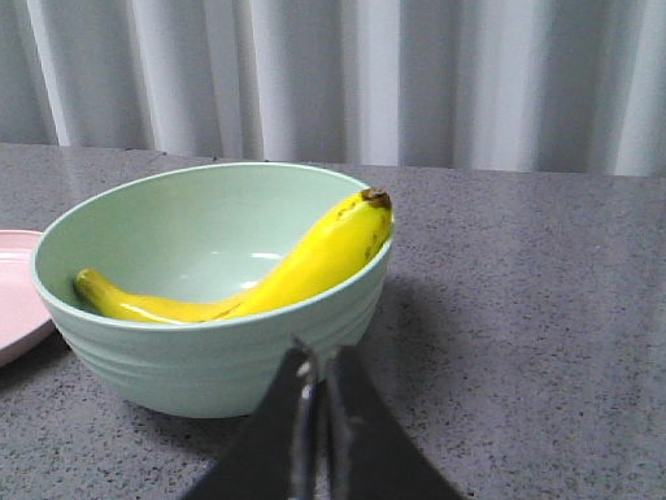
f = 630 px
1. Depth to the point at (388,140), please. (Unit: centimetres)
68.2cm
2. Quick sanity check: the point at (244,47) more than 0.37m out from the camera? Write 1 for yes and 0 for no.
1
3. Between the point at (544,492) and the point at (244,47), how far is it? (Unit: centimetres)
54.8cm
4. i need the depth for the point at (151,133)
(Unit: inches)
31.0in
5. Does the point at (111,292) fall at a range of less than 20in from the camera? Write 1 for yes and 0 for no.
1
